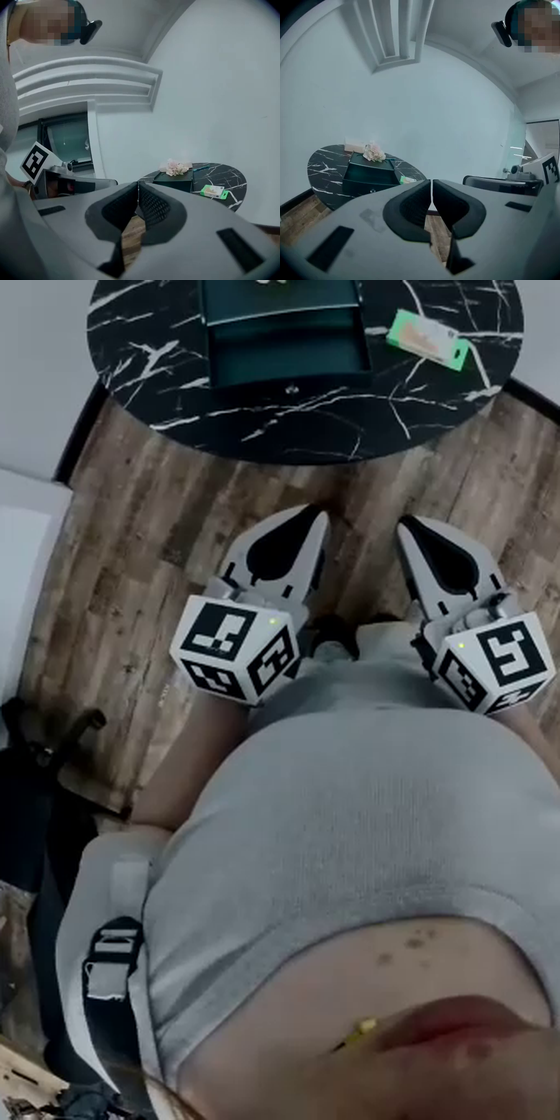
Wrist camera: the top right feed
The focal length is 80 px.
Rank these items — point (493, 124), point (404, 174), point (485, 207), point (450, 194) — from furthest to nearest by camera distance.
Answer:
point (493, 124) > point (404, 174) > point (450, 194) > point (485, 207)

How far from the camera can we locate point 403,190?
74mm

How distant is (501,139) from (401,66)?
199.1cm

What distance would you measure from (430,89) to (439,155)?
0.832 m

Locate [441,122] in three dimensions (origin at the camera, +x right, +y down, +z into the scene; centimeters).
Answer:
(25.3, -21.0, 96.5)

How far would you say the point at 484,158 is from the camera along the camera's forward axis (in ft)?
3.359

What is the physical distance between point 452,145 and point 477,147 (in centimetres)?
40.8

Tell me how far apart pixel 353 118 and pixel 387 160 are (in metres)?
0.796

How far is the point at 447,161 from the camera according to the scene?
3.197 ft

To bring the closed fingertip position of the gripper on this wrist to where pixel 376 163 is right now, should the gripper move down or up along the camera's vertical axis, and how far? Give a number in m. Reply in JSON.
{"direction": "down", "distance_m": 0.078}

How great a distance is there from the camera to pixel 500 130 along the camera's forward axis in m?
1.055

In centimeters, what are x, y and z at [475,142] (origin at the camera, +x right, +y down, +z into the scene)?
(77.6, 3.5, 100.6)

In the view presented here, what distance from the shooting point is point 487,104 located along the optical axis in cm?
102.4

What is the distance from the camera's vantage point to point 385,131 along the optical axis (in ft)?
3.018

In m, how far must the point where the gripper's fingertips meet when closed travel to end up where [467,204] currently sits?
0.064

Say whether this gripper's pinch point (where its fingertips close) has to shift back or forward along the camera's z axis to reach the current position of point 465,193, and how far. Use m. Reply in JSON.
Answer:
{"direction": "back", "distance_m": 0.048}

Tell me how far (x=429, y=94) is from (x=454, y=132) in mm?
564

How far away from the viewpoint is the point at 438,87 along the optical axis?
0.958 m

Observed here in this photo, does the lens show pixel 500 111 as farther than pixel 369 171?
Yes

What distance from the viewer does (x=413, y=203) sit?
2.57 inches

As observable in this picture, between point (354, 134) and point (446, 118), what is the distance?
1.145 m

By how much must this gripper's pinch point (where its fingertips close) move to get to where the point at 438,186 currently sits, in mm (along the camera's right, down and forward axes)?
(2, 5, -15)

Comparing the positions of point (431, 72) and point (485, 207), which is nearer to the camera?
point (485, 207)

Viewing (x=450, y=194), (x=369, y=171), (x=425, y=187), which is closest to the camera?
(x=450, y=194)

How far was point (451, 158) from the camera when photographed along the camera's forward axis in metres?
0.979

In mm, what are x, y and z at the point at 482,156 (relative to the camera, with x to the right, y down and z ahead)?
(919, 245, 1019)

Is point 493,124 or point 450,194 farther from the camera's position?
point 493,124
